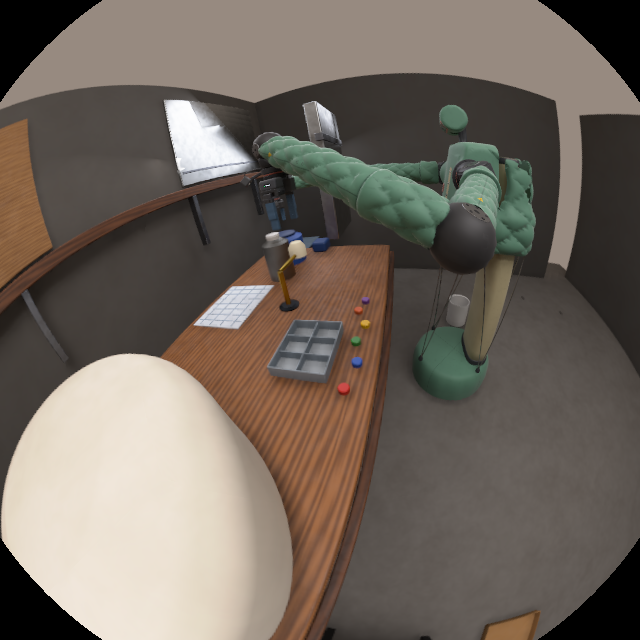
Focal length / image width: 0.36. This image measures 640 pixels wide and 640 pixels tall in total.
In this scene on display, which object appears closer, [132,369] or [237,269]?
[132,369]

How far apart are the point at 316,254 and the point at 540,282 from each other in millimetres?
2928

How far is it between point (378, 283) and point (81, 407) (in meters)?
1.236

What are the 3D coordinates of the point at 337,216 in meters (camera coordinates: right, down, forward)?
(0.138, -0.816, 1.712)

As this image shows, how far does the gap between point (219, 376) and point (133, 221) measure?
115.7cm

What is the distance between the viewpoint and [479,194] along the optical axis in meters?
0.318

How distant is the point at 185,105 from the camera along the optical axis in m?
1.069

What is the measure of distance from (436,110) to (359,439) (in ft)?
9.435

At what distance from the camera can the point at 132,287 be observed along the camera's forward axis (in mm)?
1099

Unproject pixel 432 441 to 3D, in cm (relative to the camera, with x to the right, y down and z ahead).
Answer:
(62.9, 68.0, 107.8)

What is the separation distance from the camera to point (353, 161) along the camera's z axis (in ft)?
1.109

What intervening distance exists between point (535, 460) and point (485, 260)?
1410 mm

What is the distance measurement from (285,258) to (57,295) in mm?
1322

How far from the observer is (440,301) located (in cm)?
210.0

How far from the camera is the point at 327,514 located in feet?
1.279

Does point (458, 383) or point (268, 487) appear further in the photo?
point (458, 383)

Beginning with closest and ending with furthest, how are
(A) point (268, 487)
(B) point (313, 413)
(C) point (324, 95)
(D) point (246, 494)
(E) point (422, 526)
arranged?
1. (D) point (246, 494)
2. (A) point (268, 487)
3. (B) point (313, 413)
4. (E) point (422, 526)
5. (C) point (324, 95)

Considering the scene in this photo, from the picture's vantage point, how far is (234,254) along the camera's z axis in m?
2.054

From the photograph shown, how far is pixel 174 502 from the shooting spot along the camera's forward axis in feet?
0.593

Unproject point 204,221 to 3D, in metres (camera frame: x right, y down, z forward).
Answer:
(-0.946, -0.806, 1.632)

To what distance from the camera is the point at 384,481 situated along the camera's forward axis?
96.3cm

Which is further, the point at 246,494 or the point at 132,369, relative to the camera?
the point at 132,369

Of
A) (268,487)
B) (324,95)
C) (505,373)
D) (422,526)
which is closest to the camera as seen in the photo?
(268,487)
